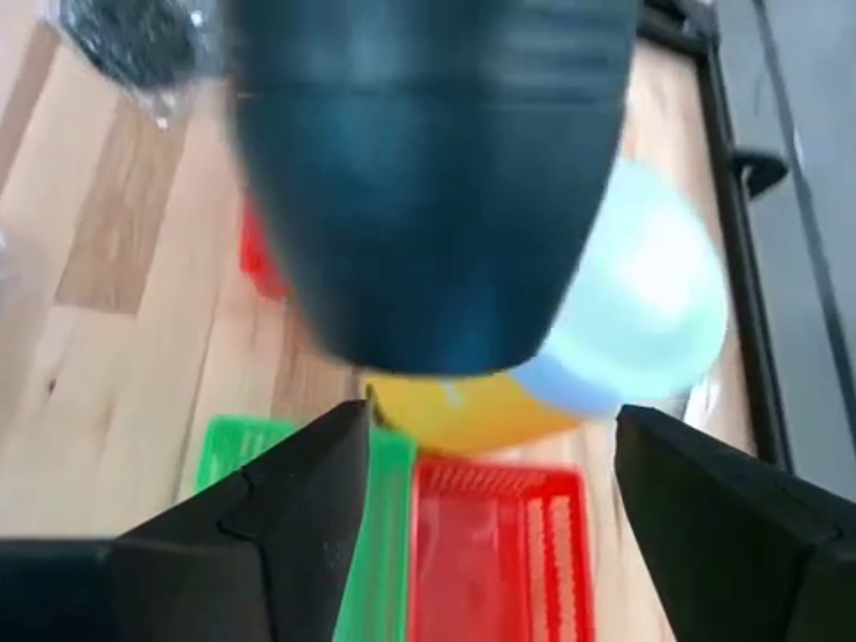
The camera sees the red basket at column 502, row 573 at a depth of 0.379 meters.
The camera sees the green basket at column 241, row 436 at a depth of 0.312 meters.
The lateral and vertical move bringing the gripper in line with the green basket at column 241, row 436 is 0.117 meters to the left and 0.111 meters down.
With respect to the gripper tips, the lateral displacement of the red basket at column 502, row 573 is 0.031 meters to the right.
In the tool frame, the up-or-down offset from the tool line to the red basket at column 502, row 573 is 0.232 meters down.
